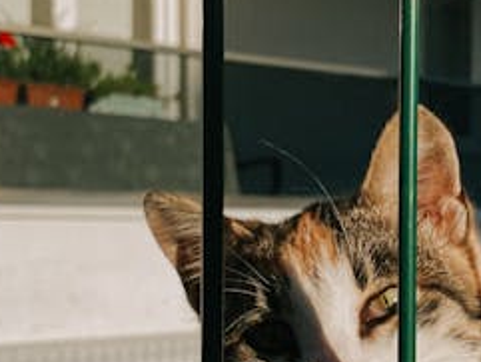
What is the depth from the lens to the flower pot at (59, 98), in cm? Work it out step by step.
Edges: (25, 94), (86, 99)
Real size parallel to the image plane: about 36.5 cm
Size in pixels = sqrt((86 - 25)^2 + (99 - 94)^2) = 61 px
Focal length: about 1000 px
Depth = focal length * real size / size in pixels = 1000 * 36.5 / 61 = 598.4 cm
